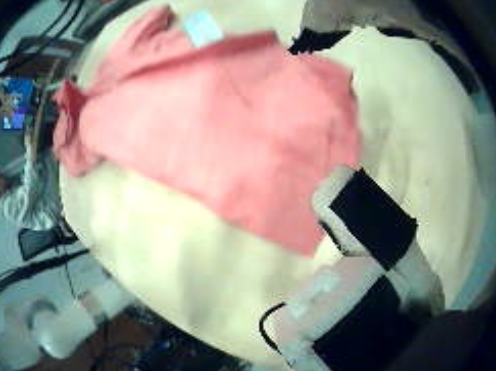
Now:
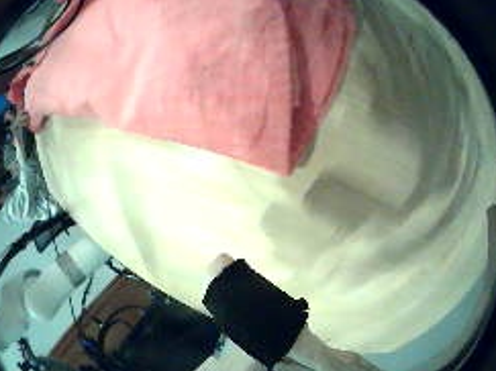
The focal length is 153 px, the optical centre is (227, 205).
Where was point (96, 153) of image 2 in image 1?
[201, 242]
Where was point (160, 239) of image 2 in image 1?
[243, 307]
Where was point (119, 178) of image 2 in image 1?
[225, 267]
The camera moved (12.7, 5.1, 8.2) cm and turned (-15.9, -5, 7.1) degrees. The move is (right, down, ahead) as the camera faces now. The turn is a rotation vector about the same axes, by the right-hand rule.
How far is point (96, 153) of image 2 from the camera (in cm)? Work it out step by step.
Match in image 1: (201, 242)
Lens distortion: too large to triangulate
Depth ≈ 12.8 cm
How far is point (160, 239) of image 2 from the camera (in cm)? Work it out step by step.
Match in image 1: (243, 307)
Lens distortion: too large to triangulate
Depth ≈ 15.0 cm
